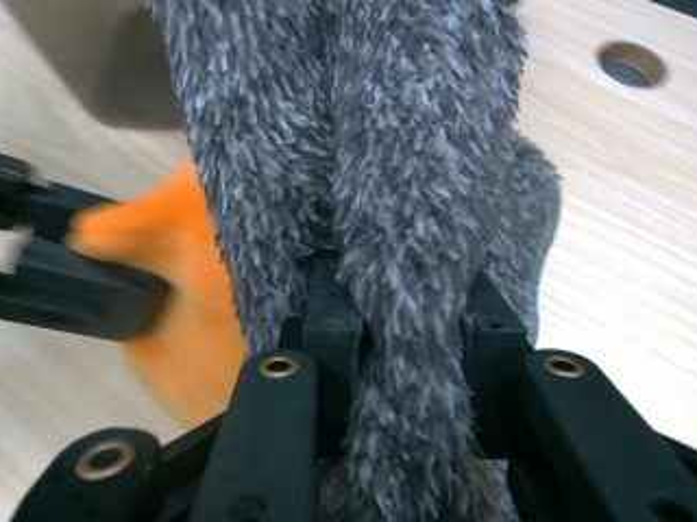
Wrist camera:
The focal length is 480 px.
### Give me the depth of the grey fuzzy cloth at pixel <382, 164>.
0.081 meters

### Quick one: depth of the surface at <412, 142>?
0.081 meters

### Need depth of the surface at <216, 70> from the camera.
0.086 meters

